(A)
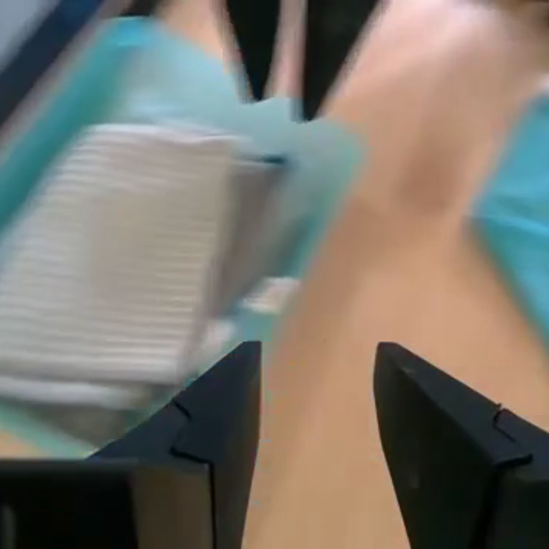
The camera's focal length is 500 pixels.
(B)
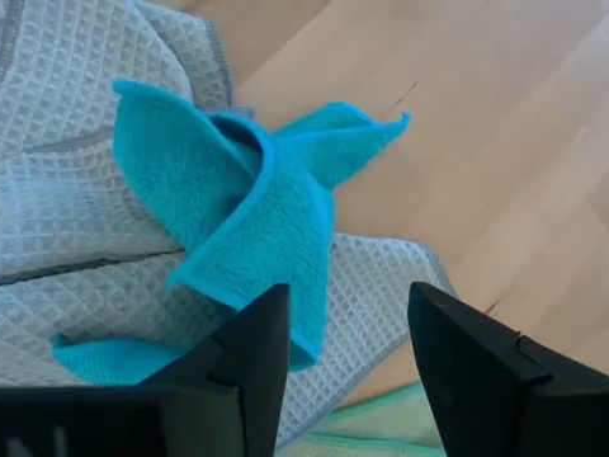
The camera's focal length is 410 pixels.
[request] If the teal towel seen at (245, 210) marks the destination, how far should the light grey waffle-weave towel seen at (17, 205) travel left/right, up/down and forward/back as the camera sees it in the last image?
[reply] Right 11.0 cm, down 0.4 cm and back 3.2 cm.
